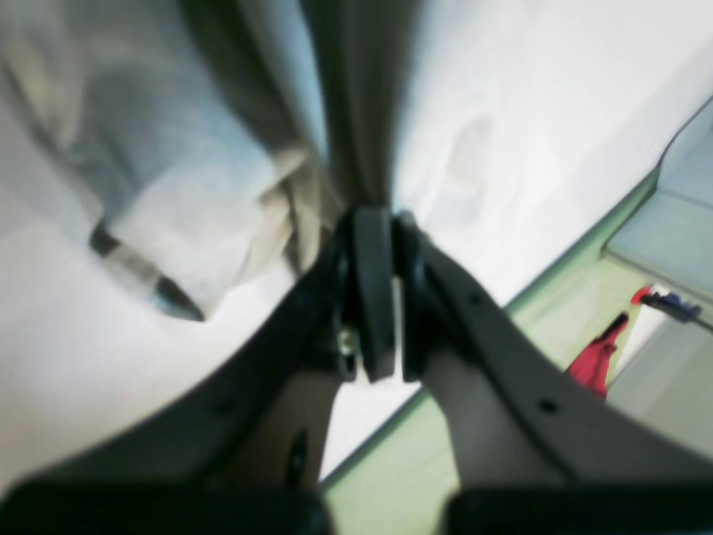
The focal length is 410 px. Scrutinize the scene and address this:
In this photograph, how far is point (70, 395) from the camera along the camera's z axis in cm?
17.0

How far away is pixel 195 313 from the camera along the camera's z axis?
0.565 feet

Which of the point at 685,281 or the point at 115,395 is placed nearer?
the point at 115,395

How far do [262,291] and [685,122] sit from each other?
49.5 centimetres

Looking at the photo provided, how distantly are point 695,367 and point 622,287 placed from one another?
30.79 inches

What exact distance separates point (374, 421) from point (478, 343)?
11.04 inches

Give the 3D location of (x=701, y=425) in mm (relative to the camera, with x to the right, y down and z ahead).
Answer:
(933, 428, 1015)

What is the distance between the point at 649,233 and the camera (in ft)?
1.389

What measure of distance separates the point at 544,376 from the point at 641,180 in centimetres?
47.0

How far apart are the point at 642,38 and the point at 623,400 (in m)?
1.167

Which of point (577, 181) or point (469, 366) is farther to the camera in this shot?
point (577, 181)

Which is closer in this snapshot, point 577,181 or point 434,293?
point 434,293

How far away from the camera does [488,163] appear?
0.242 metres

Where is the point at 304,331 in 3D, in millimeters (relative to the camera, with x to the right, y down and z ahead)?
(-10, 12, 78)

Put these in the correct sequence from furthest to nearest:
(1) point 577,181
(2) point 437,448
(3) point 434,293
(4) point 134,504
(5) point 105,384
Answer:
(2) point 437,448, (1) point 577,181, (5) point 105,384, (3) point 434,293, (4) point 134,504

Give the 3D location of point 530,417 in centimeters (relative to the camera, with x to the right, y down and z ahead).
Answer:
(2.4, 2.1, 5.4)

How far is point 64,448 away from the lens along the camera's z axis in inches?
7.09

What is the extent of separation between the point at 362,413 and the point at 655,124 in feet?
1.243

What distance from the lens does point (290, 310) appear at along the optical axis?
84 millimetres

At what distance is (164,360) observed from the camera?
18.0cm

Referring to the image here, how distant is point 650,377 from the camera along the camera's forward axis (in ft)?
3.656

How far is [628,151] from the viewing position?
1.181 ft

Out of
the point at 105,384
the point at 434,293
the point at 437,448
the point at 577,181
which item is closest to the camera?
the point at 434,293
